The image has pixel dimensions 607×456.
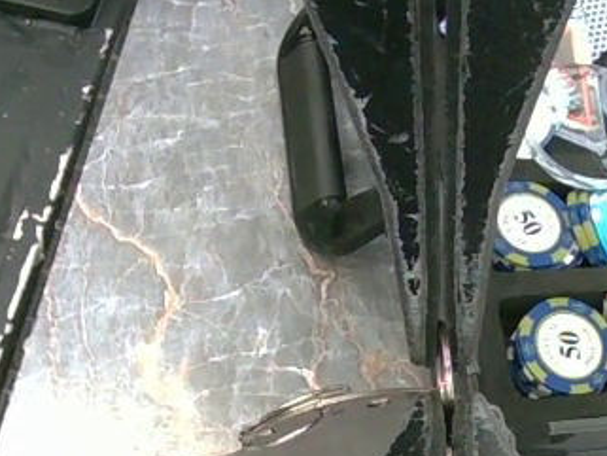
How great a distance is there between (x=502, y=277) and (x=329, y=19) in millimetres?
215

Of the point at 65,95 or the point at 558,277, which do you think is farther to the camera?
the point at 65,95

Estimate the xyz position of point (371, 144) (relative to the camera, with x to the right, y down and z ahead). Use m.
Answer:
(0.010, -0.012, 0.122)

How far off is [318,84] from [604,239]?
0.151 metres

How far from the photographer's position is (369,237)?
34.4cm

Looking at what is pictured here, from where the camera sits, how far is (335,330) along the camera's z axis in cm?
35.1

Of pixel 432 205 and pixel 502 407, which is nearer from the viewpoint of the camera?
pixel 432 205

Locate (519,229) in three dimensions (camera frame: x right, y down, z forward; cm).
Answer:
(8.6, 0.0, 31.8)

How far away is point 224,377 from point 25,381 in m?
0.073

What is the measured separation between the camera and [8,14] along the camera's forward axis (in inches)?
16.52

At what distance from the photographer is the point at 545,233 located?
1.044 feet

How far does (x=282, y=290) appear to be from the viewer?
1.179 ft

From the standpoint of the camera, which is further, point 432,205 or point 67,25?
point 67,25

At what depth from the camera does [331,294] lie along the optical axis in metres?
0.360

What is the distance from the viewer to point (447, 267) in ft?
0.436

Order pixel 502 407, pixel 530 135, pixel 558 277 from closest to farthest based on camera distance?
1. pixel 502 407
2. pixel 558 277
3. pixel 530 135

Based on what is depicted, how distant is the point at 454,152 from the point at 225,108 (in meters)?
0.296

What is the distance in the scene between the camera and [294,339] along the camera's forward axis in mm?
347

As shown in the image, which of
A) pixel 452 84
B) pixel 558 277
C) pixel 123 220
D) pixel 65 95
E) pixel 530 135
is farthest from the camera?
pixel 65 95

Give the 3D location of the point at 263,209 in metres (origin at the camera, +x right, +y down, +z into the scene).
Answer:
(-0.016, -0.008, 0.380)

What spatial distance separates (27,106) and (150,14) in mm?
80

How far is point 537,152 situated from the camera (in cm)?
33.5

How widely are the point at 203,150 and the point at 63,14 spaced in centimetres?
9.2
